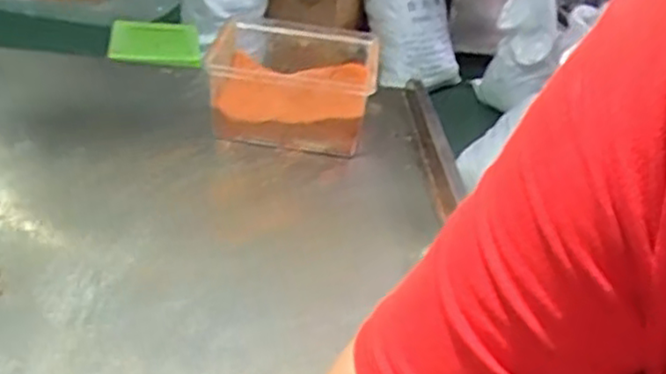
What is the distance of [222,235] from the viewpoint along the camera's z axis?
99.0 cm

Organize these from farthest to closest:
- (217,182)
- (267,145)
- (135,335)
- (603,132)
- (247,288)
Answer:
1. (267,145)
2. (217,182)
3. (247,288)
4. (135,335)
5. (603,132)

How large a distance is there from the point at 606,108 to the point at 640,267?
5.2 centimetres

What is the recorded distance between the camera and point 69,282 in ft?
2.884

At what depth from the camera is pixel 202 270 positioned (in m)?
0.926

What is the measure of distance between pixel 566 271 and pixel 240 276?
73.5 centimetres

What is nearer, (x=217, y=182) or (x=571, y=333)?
(x=571, y=333)

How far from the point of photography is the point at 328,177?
1.186m

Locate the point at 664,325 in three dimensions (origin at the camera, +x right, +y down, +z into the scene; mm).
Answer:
(108, 45, 227)

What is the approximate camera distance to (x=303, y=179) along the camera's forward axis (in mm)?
1166

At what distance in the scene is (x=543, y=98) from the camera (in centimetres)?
26.8

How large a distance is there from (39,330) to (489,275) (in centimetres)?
69.6

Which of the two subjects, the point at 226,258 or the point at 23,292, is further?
the point at 226,258

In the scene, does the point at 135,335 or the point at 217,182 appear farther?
the point at 217,182

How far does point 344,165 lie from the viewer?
123.6cm

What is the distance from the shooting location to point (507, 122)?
2416 mm

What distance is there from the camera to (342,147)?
4.146 feet

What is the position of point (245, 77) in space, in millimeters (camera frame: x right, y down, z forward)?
(-153, -192, 1207)

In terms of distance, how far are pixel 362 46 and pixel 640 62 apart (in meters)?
1.162

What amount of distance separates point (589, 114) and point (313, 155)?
100.2 cm

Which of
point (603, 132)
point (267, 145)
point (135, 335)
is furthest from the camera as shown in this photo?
point (267, 145)

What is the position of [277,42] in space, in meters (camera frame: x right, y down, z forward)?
(-0.108, -0.281, 1.349)

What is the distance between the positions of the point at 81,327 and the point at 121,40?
137.3 centimetres
